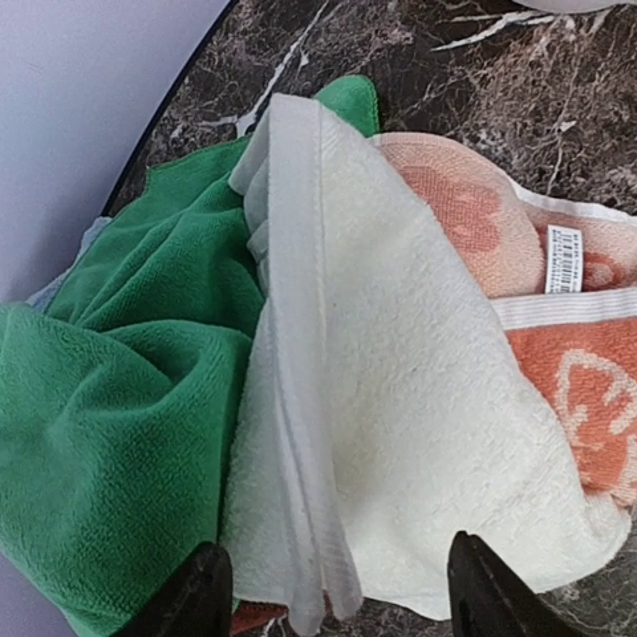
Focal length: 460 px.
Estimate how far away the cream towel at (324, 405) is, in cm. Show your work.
Physical span ≈ 10.4 cm
Endpoints: (231, 466), (487, 300)
Span in pixels = sqrt((487 - 231)^2 + (466 - 300)^2) = 305 px
Depth = focal length * physical span / span in pixels = 460 * 10.4 / 305 = 15.7 cm
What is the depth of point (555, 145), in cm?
19.4
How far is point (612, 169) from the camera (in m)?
0.182
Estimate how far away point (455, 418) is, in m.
0.144
